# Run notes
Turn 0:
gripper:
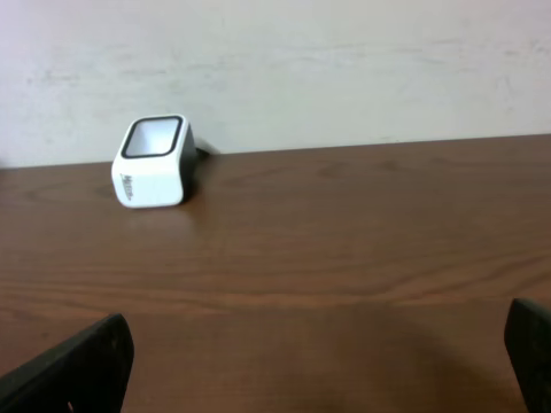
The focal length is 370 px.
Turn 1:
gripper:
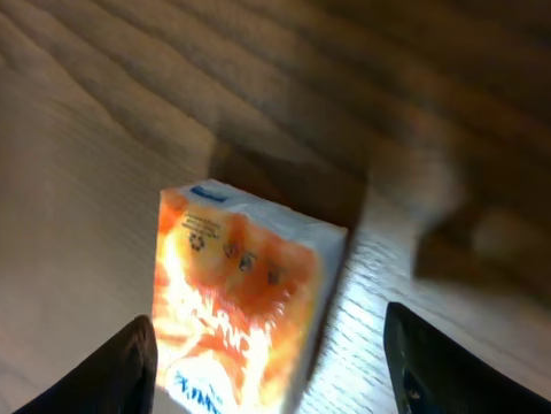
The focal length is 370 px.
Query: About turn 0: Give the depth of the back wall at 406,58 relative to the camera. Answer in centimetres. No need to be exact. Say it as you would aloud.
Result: Fifty-four centimetres
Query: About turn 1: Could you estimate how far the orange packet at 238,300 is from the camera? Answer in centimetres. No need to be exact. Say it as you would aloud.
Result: Ten centimetres
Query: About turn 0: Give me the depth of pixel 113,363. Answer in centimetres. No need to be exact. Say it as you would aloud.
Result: Nine centimetres
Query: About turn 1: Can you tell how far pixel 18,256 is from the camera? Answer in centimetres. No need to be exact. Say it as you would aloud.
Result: Nineteen centimetres
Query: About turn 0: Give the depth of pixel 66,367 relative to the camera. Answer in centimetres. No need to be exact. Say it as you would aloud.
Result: Eight centimetres
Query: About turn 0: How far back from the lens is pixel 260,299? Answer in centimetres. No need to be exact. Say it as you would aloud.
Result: Thirty-four centimetres
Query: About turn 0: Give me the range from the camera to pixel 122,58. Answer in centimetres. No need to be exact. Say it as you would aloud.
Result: Fifty-seven centimetres
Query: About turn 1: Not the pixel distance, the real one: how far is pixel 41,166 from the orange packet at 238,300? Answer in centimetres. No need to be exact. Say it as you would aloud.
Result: Thirteen centimetres
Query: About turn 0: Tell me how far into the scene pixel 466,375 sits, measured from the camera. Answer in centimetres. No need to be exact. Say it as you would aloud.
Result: Twenty-five centimetres
